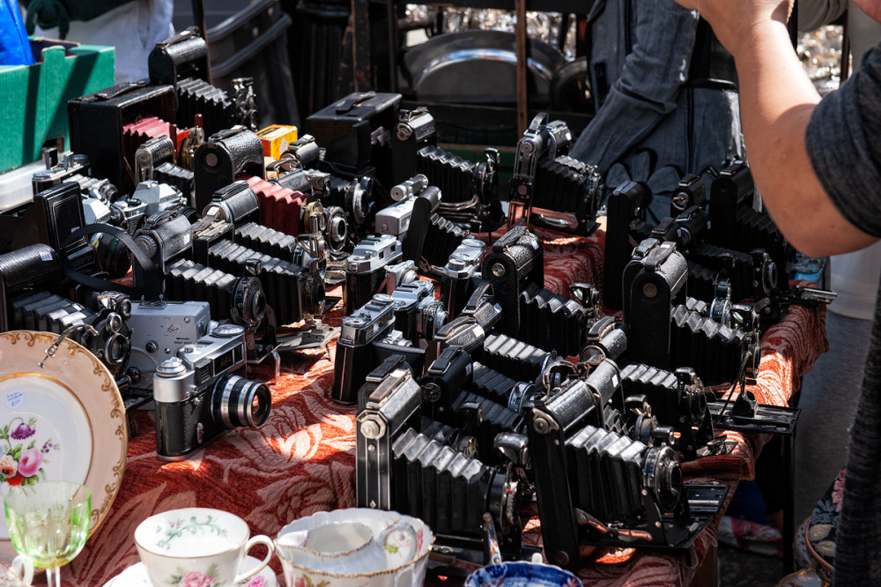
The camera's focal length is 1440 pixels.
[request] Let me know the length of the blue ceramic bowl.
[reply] 0.079m.
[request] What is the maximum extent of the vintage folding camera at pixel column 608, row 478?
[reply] 0.163m.
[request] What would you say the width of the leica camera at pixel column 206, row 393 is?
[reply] 0.135m.
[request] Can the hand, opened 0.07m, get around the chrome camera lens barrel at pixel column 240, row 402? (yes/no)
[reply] Yes.
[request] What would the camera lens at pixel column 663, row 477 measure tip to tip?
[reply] 0.050m.
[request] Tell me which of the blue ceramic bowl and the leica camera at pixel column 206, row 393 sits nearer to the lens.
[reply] The blue ceramic bowl.
